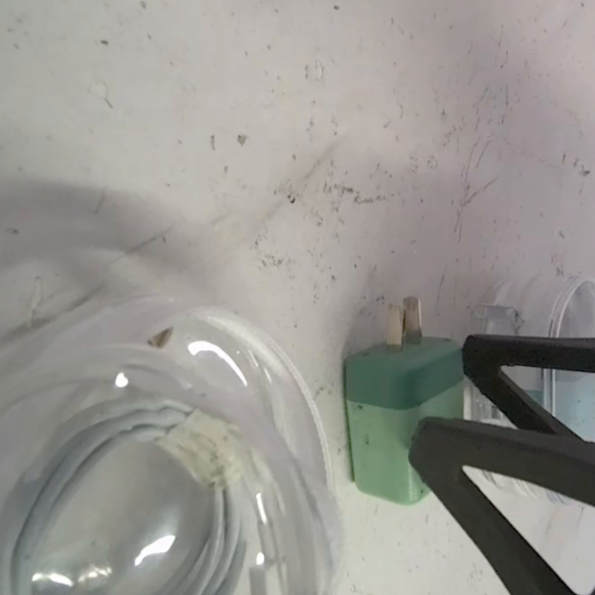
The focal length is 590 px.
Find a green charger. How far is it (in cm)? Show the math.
Location: (403, 380)
Opposite edges: (403, 306), (403, 504)
Span in the image = 504 − 306 = 198 px
Actual span ≈ 6.9 cm
Depth = focal length × actual span / span in the image = 590 × 6.9 / 198 = 20.6 cm
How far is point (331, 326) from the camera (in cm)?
20.1
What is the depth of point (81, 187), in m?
0.13
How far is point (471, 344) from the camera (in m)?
0.23
